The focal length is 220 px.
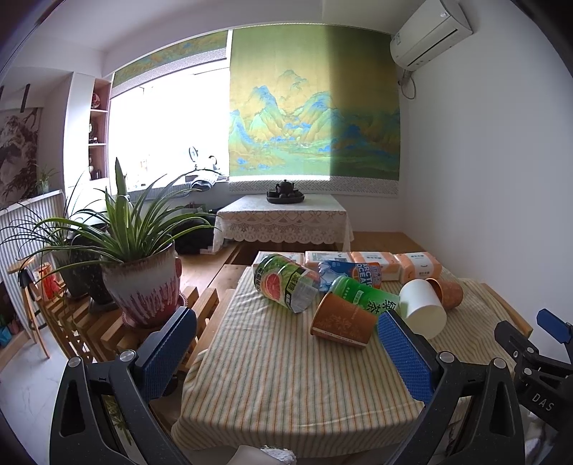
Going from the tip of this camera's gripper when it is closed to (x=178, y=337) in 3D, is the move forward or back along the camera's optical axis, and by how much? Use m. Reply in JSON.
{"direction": "back", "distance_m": 0.045}

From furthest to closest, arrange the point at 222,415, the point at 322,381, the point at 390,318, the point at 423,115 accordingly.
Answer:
the point at 423,115
the point at 322,381
the point at 222,415
the point at 390,318

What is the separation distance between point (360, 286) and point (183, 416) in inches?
12.86

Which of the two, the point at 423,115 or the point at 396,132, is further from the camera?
the point at 396,132

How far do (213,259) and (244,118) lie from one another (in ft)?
3.853

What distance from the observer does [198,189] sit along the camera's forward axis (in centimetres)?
174.1

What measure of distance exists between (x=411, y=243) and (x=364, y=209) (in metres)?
0.510

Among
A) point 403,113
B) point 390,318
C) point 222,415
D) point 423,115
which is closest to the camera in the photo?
point 390,318

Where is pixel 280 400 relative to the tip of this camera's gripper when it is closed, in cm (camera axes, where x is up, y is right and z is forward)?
(-15.4, -0.8, 8.6)

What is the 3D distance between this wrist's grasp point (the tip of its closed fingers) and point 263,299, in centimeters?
30.9

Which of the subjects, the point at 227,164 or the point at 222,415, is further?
the point at 227,164

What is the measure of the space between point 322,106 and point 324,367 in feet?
5.959

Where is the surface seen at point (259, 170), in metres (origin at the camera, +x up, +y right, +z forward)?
(0.606, -0.233, 1.753)

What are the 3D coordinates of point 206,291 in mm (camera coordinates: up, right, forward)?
(-115, -193, 493)

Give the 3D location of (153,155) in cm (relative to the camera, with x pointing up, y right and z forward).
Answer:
(115.1, -175.3, 233.9)

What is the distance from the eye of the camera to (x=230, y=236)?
122.2 cm

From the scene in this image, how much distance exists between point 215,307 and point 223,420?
311 millimetres

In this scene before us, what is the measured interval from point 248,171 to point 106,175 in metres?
1.771

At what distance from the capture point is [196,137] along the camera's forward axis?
226.2 centimetres

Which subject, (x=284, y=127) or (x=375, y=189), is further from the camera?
(x=375, y=189)

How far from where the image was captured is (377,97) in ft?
4.771

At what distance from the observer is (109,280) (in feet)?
0.902

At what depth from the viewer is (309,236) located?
1.184 m

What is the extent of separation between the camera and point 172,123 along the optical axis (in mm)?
2193

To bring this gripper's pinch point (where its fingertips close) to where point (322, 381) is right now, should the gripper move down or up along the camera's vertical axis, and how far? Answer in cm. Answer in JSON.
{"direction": "down", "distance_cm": 14.4}

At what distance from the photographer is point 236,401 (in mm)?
211

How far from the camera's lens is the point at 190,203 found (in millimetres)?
1846
